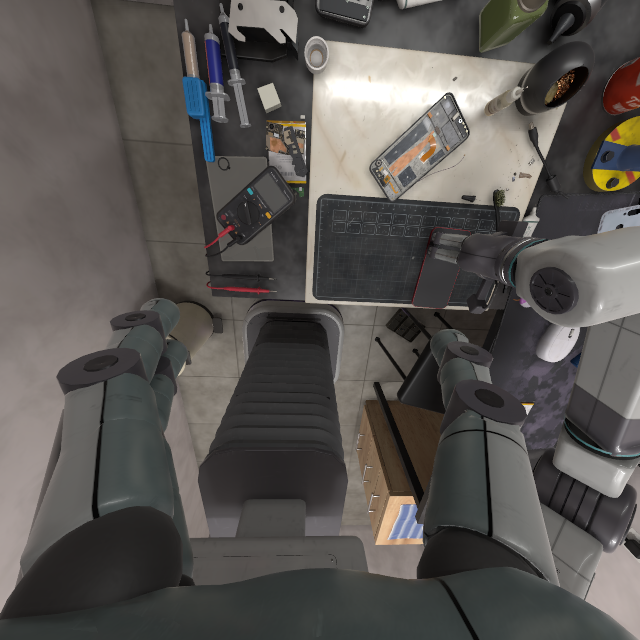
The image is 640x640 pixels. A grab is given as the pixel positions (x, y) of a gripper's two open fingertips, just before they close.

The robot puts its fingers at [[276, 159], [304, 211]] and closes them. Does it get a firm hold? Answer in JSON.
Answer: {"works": false, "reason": "slips"}

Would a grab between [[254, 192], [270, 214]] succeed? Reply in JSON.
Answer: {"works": false, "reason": "too_narrow"}

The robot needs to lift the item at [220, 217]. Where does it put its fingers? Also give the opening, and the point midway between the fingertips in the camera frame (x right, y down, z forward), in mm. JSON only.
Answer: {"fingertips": [[233, 191], [267, 235]], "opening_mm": 88, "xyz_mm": [-121, -186, 415]}

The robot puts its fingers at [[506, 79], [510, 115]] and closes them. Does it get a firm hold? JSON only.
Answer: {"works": true}

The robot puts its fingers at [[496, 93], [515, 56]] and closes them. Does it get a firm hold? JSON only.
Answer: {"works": false, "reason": "misses"}

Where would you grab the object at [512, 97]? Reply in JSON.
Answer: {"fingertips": [[498, 115], [516, 80]]}

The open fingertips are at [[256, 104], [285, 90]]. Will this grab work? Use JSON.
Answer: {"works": true}

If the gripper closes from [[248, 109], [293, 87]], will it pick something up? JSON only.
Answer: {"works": true}

